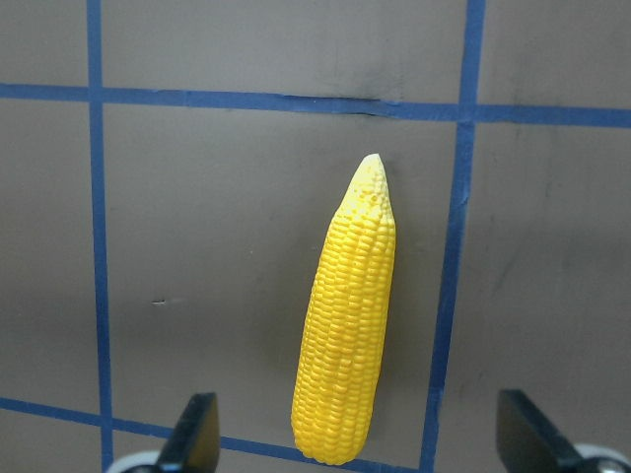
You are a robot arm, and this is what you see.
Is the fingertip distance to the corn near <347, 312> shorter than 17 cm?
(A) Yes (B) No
A

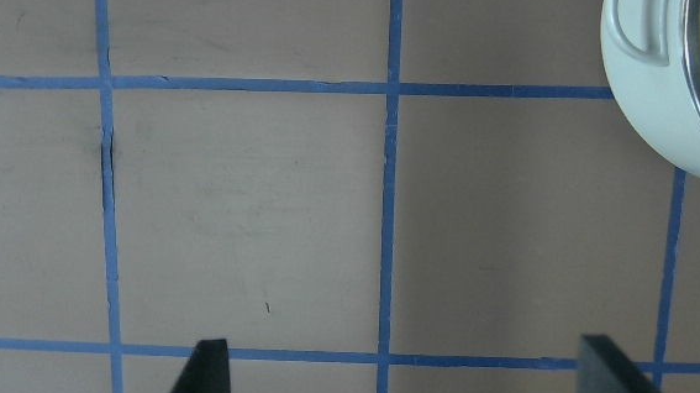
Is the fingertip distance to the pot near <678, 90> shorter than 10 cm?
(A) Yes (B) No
B

